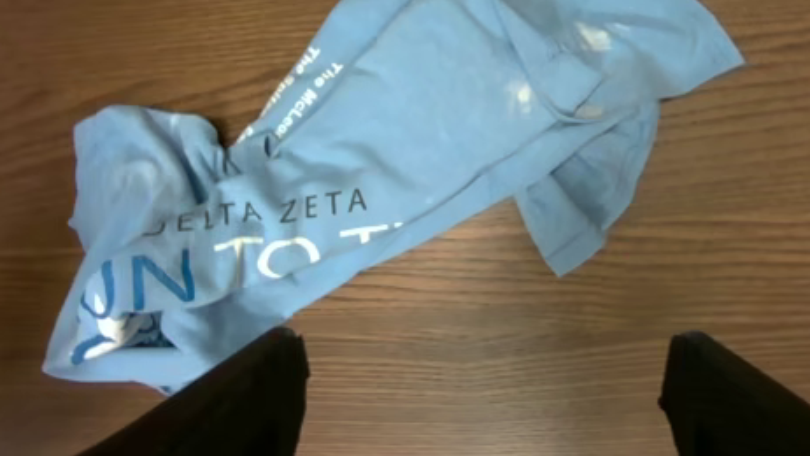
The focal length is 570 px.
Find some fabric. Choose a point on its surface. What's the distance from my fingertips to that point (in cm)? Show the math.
Where the fingertips would meet: pixel (482, 360), depth ≈ 9.5 cm
Fabric: pixel (502, 49), depth ≈ 34.8 cm
Forward = object depth - fingertip depth = 34.8 - 9.5 = 25.3 cm
Right of the fingertips ≈ 1.1 cm
Down from the fingertips ≈ -9.7 cm
Distance = sqrt(forward^2 + right^2 + down^2) = sqrt(25.3^2 + 1.1^2 + (-9.7)^2) = 27.1 cm
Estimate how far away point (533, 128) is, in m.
0.356
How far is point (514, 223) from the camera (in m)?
0.388
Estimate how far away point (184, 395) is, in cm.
6.9
